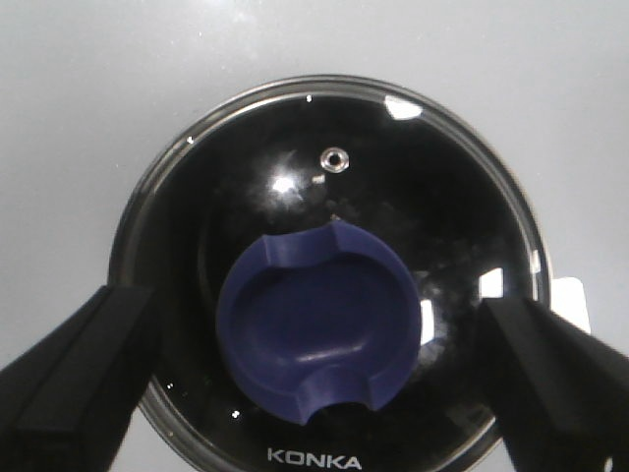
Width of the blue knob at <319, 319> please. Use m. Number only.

0.061

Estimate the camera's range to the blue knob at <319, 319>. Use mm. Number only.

148

